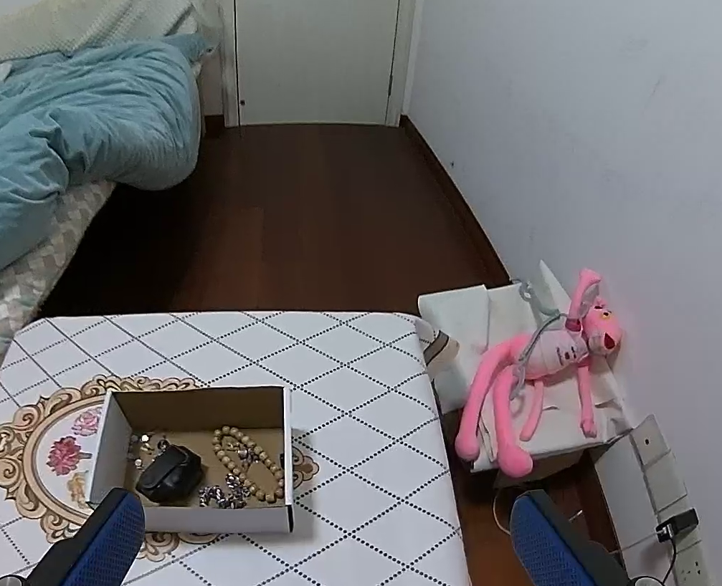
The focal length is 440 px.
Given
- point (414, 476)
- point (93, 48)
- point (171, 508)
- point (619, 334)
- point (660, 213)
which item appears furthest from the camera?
point (93, 48)

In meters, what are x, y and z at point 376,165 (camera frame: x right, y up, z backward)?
(0.073, 0.579, -1.953)

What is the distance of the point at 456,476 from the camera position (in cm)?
88.1

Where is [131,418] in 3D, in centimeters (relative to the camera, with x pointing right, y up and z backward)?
(-23.7, -12.4, -40.0)

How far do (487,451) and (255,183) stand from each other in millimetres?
1410

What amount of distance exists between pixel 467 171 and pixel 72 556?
1657 millimetres

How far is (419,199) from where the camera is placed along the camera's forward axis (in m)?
1.76

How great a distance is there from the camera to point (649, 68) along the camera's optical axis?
621 mm

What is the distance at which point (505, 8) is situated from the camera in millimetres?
1104

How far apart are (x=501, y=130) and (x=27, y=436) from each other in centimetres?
138.7

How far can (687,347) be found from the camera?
59.8 centimetres

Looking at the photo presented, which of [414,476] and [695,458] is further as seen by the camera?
[695,458]

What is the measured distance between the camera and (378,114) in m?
2.32

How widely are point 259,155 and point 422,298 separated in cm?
130.1

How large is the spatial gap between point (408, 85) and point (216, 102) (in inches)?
39.75

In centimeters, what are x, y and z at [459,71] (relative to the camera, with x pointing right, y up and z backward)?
(38.8, 86.9, -153.4)

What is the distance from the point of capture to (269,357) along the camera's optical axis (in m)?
0.51

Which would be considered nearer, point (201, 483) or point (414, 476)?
point (201, 483)

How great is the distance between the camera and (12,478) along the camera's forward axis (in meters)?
0.34

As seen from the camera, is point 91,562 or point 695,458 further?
point 695,458

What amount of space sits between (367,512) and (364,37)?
7.303ft

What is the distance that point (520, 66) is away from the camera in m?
1.10

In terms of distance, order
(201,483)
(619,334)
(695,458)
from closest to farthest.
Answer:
1. (201,483)
2. (695,458)
3. (619,334)
